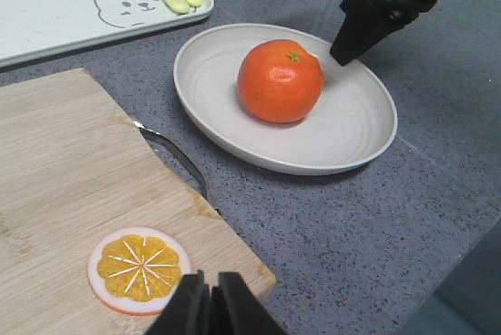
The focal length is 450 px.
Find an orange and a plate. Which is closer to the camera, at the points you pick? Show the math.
Orange: at (281, 78), depth ≈ 36.1 cm
Plate: at (350, 127), depth ≈ 41.0 cm
Comparison: 36.1 < 41.0
Closer: orange
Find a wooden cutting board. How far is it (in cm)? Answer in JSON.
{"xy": [34, 168], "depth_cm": 29.6}
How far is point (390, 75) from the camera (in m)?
0.493
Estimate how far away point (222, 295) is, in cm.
10.8
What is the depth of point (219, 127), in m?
0.381
